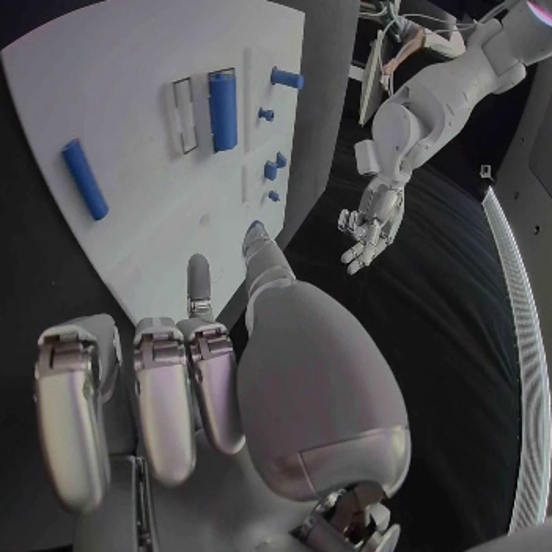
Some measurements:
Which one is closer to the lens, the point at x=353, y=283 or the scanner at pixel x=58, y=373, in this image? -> This photo doesn't show any scanner.
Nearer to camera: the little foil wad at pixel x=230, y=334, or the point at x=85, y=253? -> The camera can't see the little foil wad from here.
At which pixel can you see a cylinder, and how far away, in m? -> x=82, y=180, 0.098 meters
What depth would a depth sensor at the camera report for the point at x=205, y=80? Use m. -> The camera is 0.170 meters from the point at x=205, y=80.
